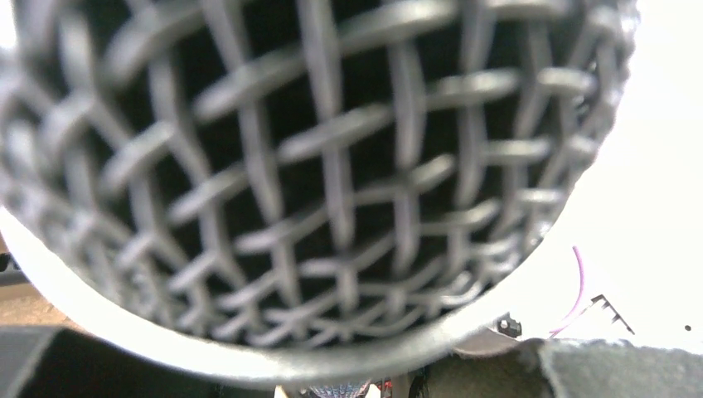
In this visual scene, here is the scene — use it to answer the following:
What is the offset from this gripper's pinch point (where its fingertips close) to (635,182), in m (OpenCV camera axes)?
(0.540, -0.061, 0.525)

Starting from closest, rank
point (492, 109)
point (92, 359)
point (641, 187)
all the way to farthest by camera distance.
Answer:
1. point (92, 359)
2. point (492, 109)
3. point (641, 187)

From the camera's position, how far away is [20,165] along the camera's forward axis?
0.164 ft

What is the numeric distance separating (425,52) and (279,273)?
0.038 m

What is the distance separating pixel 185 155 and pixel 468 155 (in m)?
0.041

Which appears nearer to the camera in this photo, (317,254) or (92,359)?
(92,359)

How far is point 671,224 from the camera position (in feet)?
2.109

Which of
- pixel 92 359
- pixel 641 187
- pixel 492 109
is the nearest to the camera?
pixel 92 359

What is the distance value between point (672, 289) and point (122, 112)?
2.943 ft

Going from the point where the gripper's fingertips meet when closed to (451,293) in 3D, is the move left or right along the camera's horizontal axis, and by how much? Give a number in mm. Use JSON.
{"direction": "right", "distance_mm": 25}

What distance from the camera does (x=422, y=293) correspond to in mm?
60

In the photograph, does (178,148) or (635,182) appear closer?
(178,148)

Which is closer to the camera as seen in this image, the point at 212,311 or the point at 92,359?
the point at 92,359

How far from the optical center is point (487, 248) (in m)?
0.061

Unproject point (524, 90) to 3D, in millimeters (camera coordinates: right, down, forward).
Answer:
(24, -16, 51)

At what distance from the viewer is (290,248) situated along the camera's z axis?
0.054 metres

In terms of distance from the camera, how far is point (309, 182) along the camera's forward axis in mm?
52

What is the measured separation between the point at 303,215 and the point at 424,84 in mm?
25

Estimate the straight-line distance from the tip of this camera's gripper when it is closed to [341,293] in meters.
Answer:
0.092

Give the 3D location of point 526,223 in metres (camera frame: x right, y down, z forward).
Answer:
(0.030, 0.004, 0.062)

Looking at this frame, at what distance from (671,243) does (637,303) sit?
0.149m

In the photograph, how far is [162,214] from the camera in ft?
0.171

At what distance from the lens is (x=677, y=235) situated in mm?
639

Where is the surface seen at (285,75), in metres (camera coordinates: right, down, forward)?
(-0.009, -0.016, 0.046)

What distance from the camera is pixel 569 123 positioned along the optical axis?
0.057 metres

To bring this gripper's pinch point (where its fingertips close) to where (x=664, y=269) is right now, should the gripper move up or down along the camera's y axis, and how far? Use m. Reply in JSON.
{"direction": "down", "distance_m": 0.103}

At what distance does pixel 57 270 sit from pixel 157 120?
0.121 feet
